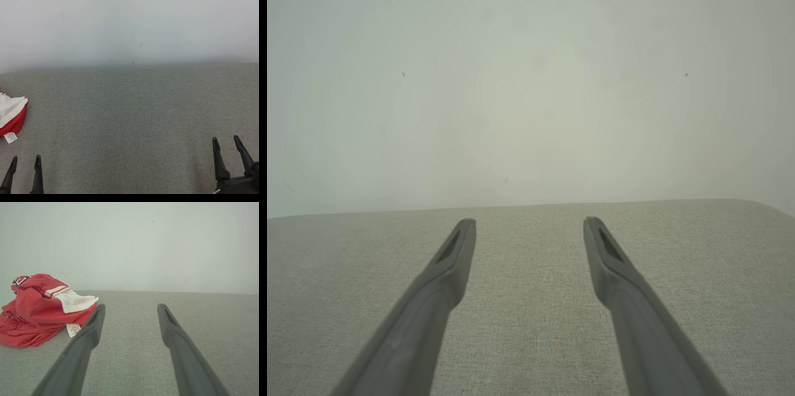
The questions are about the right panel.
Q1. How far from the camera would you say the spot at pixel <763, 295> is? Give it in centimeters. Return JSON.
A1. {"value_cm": 23.6}

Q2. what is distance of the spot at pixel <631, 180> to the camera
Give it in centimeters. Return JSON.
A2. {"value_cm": 60.0}

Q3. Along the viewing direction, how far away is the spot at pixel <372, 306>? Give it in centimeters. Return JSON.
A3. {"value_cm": 26.9}

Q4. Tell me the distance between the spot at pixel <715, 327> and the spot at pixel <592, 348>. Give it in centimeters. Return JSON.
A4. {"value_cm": 10.9}

